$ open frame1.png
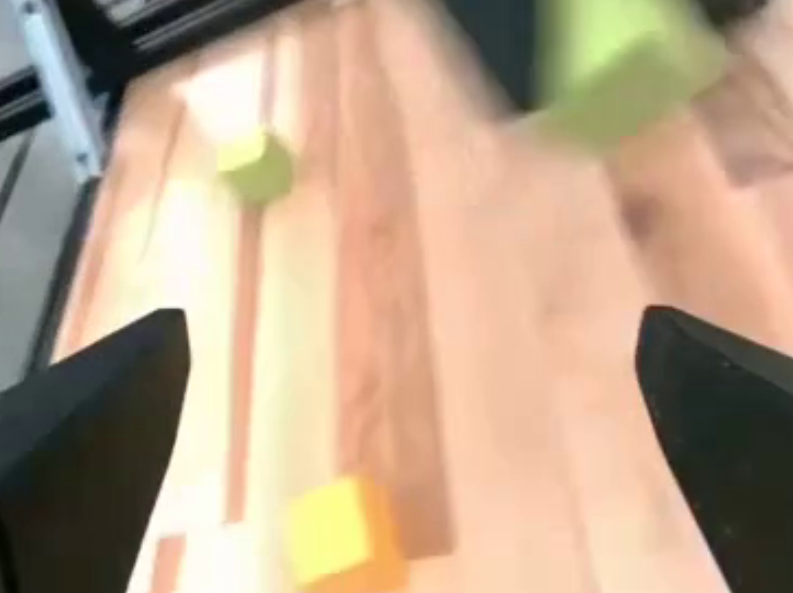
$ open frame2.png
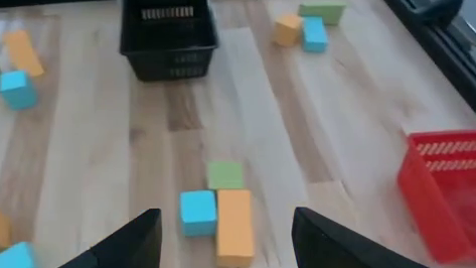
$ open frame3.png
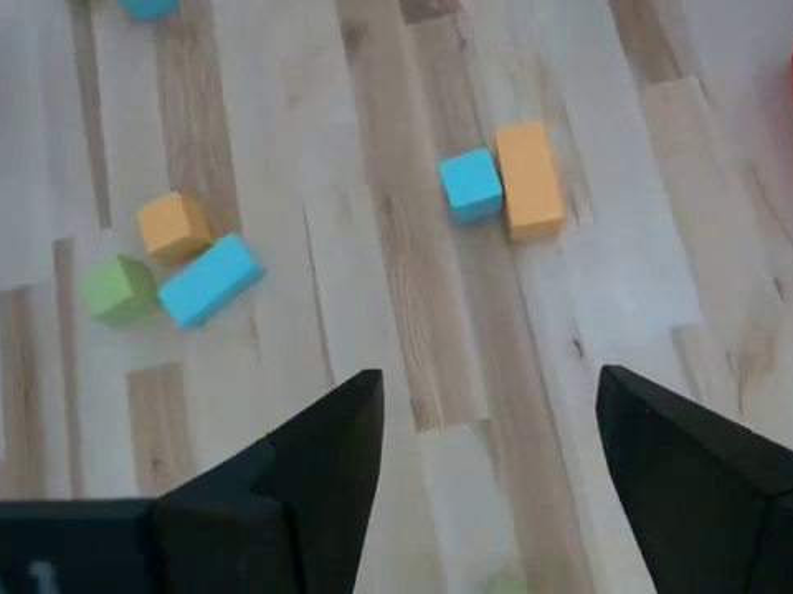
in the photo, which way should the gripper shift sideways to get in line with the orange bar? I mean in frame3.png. right
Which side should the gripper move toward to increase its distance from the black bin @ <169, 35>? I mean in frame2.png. right
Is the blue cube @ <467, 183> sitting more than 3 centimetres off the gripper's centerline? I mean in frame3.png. no
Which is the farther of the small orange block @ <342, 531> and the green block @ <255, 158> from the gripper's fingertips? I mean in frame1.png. the green block
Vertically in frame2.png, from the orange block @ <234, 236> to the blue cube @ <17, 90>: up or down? up
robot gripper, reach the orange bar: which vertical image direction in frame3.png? up
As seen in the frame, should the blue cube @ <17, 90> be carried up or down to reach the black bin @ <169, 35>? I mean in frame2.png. up
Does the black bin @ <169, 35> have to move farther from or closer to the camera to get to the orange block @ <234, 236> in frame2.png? closer
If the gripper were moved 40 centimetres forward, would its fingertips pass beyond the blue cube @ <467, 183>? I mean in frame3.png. yes
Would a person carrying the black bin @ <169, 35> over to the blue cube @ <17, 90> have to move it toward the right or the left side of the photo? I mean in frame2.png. left
